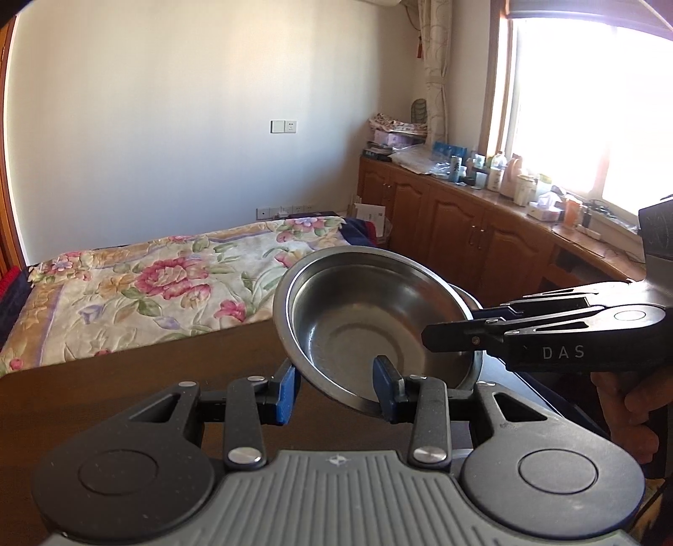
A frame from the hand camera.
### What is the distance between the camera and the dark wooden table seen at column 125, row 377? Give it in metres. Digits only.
0.281

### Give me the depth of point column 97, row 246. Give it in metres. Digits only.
1.578

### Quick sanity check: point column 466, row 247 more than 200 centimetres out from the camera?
no

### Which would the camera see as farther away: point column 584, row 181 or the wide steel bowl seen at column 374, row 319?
point column 584, row 181

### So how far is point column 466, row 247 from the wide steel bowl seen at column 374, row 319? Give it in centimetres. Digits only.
138.7

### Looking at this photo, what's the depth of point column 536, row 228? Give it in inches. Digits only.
42.2

